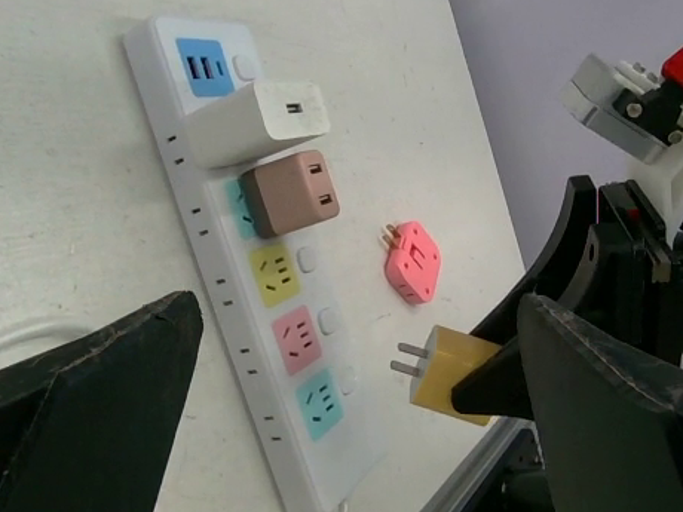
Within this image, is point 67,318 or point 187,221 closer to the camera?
point 67,318

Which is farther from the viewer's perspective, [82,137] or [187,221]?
[187,221]

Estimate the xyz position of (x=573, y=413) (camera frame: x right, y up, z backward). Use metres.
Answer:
(0.043, -0.029, -0.104)

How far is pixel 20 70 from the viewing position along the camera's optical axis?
0.284m

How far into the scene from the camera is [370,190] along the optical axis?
50.4cm

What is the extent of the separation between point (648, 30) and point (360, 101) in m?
0.399

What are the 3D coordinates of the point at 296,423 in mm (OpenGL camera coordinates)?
(-25, -96, -339)

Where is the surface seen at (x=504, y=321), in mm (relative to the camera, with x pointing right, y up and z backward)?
(87, -35, -305)

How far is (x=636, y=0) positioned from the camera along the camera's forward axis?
66.3 centimetres

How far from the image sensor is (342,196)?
18.49 inches

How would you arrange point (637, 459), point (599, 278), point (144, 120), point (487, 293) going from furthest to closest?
point (487, 293) → point (144, 120) → point (599, 278) → point (637, 459)

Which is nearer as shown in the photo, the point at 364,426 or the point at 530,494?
the point at 364,426

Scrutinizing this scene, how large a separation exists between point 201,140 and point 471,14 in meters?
0.588

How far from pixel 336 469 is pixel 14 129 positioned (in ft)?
0.830

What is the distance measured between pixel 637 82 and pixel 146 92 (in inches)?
9.83

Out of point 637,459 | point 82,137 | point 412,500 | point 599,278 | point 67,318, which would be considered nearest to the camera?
point 637,459

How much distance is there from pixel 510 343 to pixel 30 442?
226 mm

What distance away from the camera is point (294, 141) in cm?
31.1

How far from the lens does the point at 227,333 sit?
341mm

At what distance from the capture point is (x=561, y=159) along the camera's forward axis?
748 millimetres

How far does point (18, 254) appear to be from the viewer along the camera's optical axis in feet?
0.880

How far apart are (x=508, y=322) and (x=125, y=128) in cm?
23.2

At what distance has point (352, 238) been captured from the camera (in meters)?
0.469
